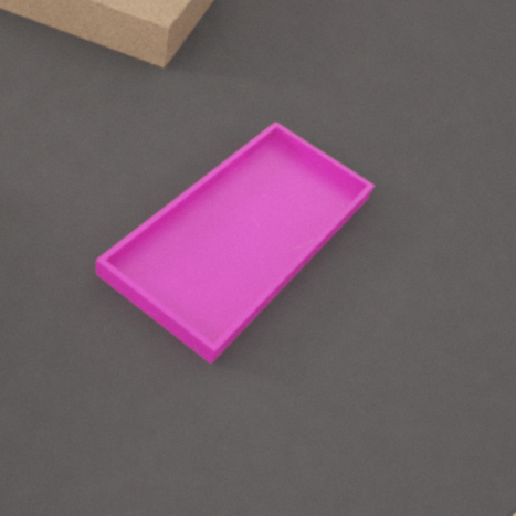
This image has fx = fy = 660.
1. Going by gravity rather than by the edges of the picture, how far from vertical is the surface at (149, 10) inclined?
Approx. 90 degrees
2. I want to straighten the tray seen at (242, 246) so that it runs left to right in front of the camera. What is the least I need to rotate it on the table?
Approx. 54 degrees
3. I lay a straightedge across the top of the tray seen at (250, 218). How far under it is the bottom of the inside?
Approx. 0.4 inches
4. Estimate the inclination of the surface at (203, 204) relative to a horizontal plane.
Approx. 0 degrees
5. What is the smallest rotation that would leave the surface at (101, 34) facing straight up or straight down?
Approx. 90 degrees
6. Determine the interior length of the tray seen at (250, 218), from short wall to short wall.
Approx. 6.4 inches
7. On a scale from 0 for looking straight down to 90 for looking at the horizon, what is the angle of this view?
Approx. 40 degrees
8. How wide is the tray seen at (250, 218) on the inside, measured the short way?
Approx. 2.9 inches
